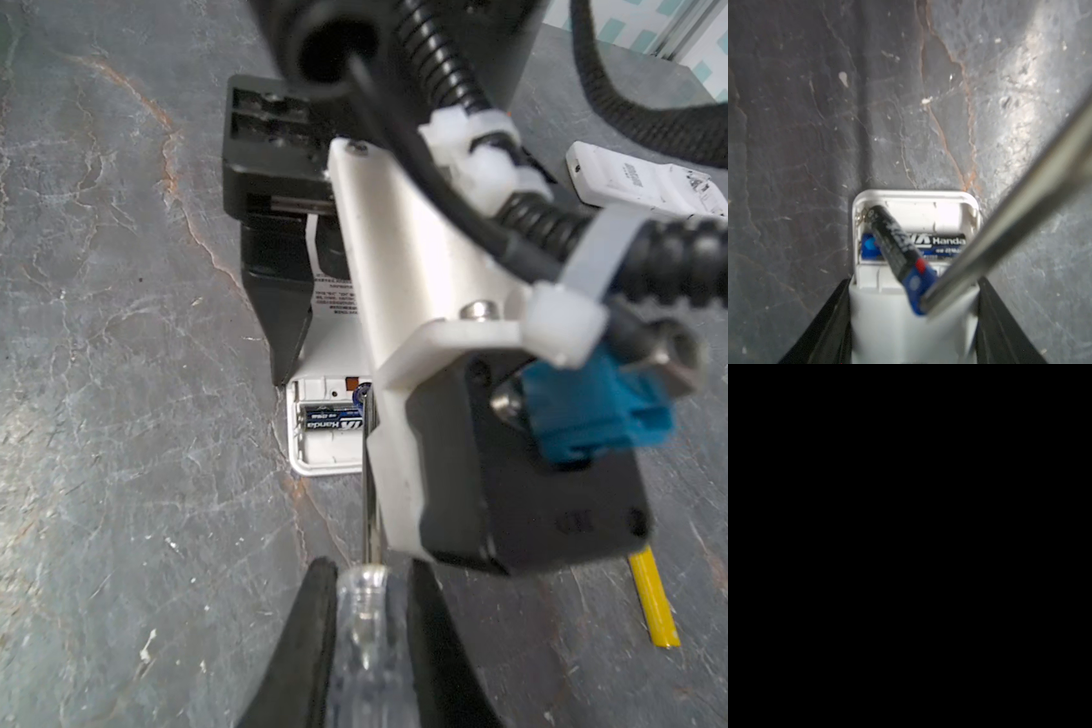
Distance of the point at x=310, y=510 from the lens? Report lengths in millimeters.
175 mm.
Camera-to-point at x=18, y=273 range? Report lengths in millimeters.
184 mm.
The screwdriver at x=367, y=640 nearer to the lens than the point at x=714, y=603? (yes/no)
Yes.
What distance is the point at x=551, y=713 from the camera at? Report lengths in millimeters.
168 mm.
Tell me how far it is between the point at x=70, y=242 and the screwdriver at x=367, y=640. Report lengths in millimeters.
205 mm.
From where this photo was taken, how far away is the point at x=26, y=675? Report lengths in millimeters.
134 mm.
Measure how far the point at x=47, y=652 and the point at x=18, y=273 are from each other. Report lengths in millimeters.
136 mm.
